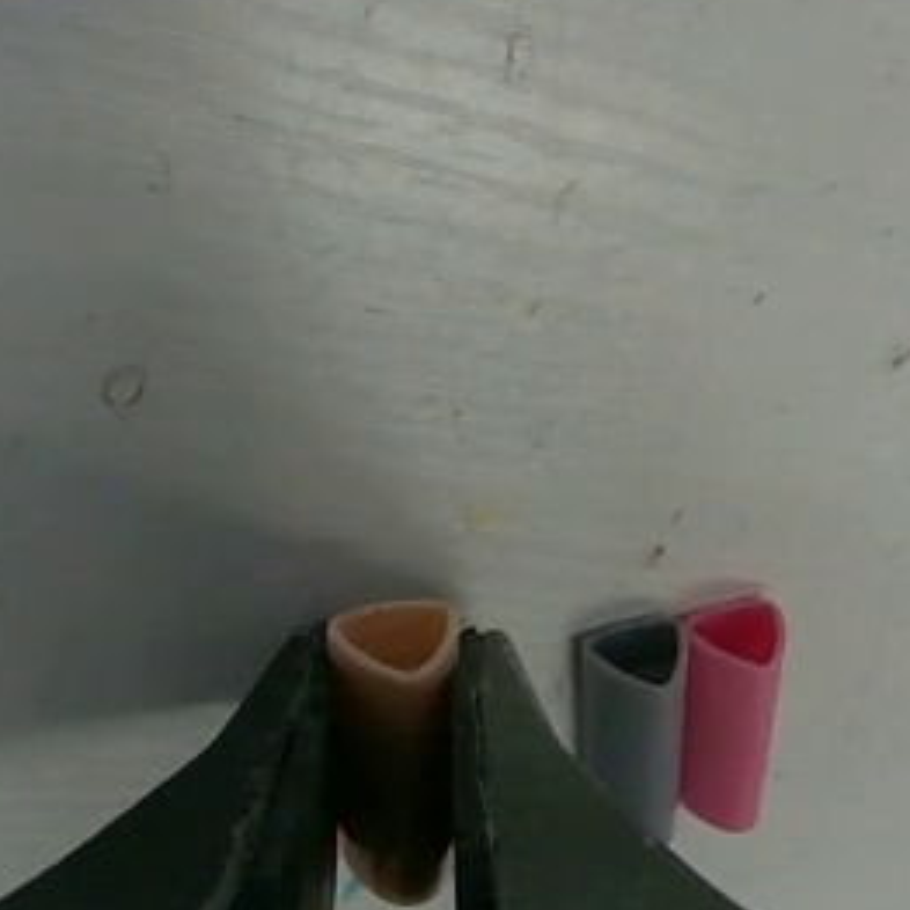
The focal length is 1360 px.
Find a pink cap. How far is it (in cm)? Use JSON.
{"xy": [727, 706], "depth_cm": 16.3}
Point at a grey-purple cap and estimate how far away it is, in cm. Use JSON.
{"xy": [633, 713], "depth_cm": 15.9}
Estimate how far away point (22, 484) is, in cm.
12.9
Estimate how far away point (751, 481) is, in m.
0.158
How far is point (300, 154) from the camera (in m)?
0.120
